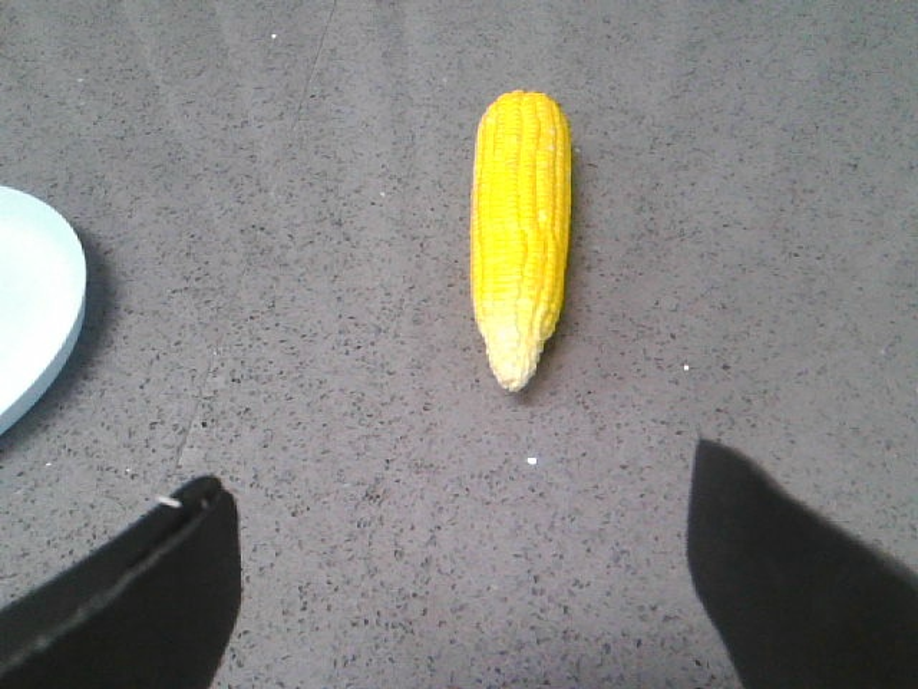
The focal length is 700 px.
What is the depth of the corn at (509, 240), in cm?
32.8
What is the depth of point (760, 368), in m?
0.323
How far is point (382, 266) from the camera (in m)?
0.367
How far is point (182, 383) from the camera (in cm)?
32.3
